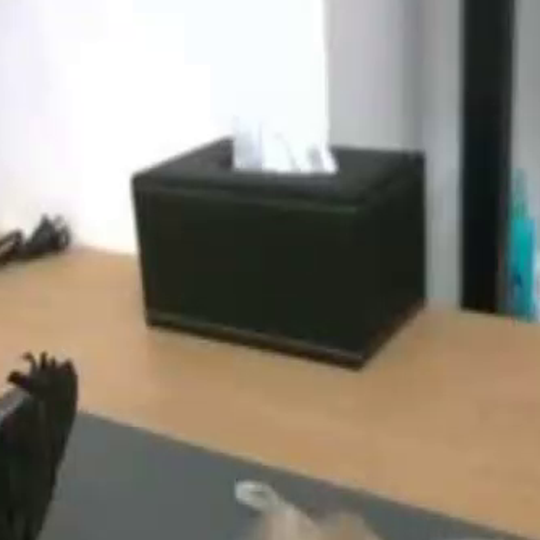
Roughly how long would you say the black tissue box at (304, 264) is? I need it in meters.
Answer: 0.224 meters.
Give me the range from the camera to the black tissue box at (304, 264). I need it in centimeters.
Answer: 56.4 centimeters.
